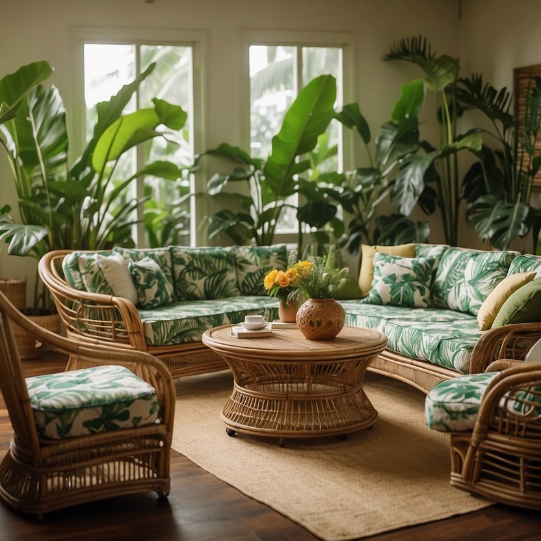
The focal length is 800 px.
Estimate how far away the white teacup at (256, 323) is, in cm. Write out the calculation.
Opposite edges: (240, 324), (268, 323)
Physical size ~ 14.7 cm
Apparent size = sqrt((268 - 240)**2 + (324 - 323)**2) = 28 px
Depth = focal length * physical size / apparent size = 800 * 14.7 / 28 = 420.0 cm
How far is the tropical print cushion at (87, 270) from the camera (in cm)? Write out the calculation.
Opposite edges: (63, 258), (113, 294)
Physical size ~ 38.3 cm
Apparent size = sqrt((113 - 63)**2 + (294 - 258)**2) = 62 px
Depth = focal length * physical size / apparent size = 800 * 38.3 / 62 = 494.2 cm
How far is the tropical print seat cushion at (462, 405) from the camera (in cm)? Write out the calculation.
Opposite edges: (427, 425), (499, 372)
Physical size ~ 35.9 cm
Apparent size = sqrt((499 - 427)**2 + (425 - 372)**2) = 89 px
Depth = focal length * physical size / apparent size = 800 * 35.9 / 89 = 322.7 cm
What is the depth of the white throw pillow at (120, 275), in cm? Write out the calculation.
Opposite edges: (113, 253), (134, 305)
Physical size ~ 35.1 cm
Apparent size = sqrt((134 - 113)**2 + (305 - 253)**2) = 56 px
Depth = focal length * physical size / apparent size = 800 * 35.1 / 56 = 501.4 cm
